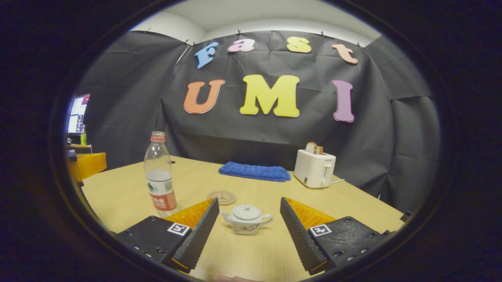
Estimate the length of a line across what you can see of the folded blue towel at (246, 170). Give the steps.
Physical size ≈ 36.8 cm
Edges: (219, 168), (290, 175)
Apparent size = √((290 - 219)² + (175 - 168)²) = 71 px
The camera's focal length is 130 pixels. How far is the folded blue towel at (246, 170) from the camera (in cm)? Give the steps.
Distance from the camera = focal length × physical size / apparent size = 130 × 36.8 / 71 = 67.4 cm
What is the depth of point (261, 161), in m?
0.751
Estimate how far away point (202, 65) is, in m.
0.833
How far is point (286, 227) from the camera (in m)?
0.230
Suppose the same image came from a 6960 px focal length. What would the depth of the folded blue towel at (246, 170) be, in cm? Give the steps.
Distance from the camera = focal length × physical size / apparent size = 6960 × 36.8 / 71 = 3607.4 cm
